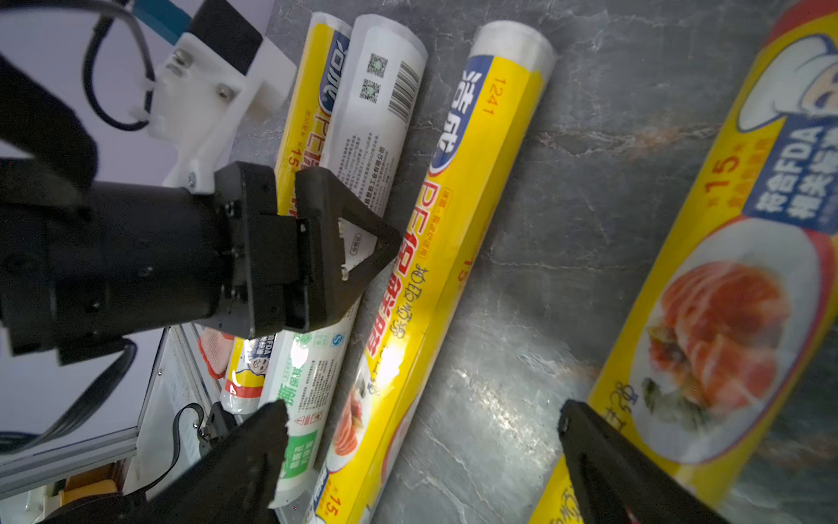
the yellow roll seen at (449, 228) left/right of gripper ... right
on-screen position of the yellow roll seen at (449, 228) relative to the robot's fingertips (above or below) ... above
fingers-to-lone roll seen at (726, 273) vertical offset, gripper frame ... 4.6 centimetres up
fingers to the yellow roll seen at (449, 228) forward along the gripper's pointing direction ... 7.0 centimetres
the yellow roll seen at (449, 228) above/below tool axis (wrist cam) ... 3.6 centimetres up
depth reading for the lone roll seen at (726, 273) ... 8.5 centimetres
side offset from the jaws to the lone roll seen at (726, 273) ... 8.8 centimetres right
